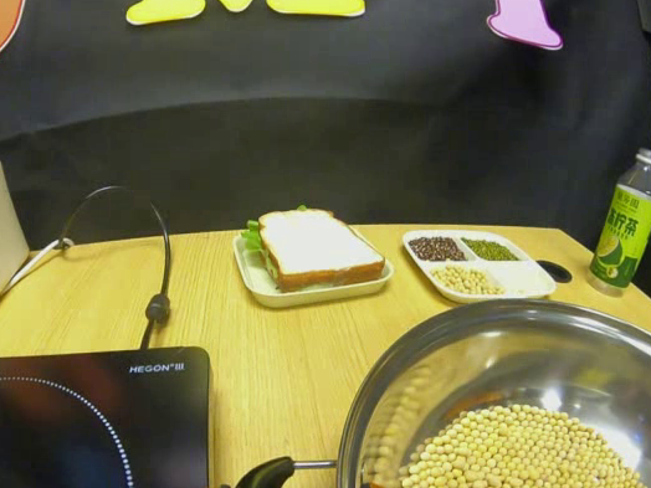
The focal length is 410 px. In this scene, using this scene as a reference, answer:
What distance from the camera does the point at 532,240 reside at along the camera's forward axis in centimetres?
50.5

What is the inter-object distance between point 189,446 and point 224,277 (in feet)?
0.782

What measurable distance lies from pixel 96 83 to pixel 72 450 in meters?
0.524

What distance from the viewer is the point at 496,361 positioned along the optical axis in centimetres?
21.9

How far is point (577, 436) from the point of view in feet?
0.617

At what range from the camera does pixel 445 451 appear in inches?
7.24

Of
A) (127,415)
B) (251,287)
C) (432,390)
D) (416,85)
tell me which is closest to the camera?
(127,415)

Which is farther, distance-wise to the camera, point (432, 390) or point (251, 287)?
point (251, 287)

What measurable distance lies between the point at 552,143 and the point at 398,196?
31.0cm

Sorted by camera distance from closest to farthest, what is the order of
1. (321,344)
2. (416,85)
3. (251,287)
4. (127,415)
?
(127,415) < (321,344) < (251,287) < (416,85)

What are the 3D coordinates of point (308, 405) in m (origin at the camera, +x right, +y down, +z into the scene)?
(-0.010, 0.113, 0.226)

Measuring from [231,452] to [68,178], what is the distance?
0.496m

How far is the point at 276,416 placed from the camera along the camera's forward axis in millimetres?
215

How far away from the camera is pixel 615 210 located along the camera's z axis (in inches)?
14.03

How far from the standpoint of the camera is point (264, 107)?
526mm

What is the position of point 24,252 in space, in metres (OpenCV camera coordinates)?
(-0.370, -0.010, 0.392)

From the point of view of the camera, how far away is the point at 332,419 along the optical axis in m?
0.216

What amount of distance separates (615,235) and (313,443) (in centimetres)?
39.5

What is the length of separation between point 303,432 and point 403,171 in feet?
1.599

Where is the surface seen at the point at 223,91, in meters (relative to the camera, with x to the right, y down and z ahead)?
(-0.135, -0.247, 0.504)

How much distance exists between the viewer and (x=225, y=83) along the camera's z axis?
50.1 cm

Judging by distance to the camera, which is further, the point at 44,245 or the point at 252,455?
the point at 44,245

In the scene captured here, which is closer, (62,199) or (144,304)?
(144,304)
